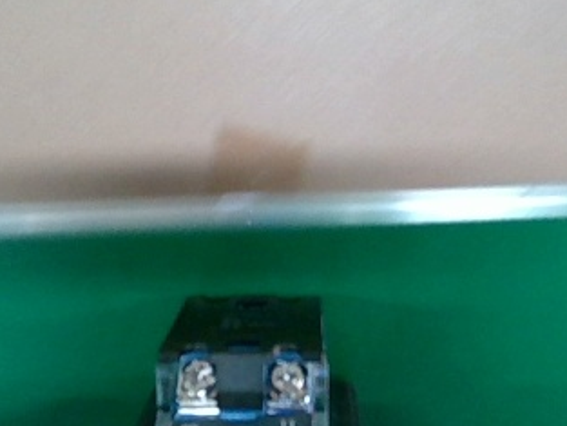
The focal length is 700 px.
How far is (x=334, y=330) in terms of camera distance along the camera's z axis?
0.159m

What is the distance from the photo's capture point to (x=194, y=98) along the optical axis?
0.717 ft

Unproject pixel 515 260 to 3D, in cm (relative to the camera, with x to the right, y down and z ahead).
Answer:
(5.1, 1.0, 15.5)

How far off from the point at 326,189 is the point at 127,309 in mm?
86

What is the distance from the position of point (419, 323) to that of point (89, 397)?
0.251 ft

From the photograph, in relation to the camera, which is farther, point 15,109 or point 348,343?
point 15,109

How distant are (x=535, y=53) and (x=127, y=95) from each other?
0.128 m

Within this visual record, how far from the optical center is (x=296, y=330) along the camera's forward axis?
134 mm

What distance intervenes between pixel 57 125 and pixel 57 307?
0.267 feet

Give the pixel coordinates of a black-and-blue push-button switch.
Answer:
[241,412]

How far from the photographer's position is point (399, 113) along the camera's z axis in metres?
0.219

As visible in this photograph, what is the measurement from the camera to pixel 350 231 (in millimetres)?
154

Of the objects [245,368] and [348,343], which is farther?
[348,343]

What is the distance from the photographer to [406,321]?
0.158 meters

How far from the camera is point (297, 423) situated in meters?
0.120

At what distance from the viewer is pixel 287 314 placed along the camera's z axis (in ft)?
0.467

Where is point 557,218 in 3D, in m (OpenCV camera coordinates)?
(0.060, 0.001, 0.153)

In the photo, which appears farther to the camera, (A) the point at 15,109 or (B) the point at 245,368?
(A) the point at 15,109
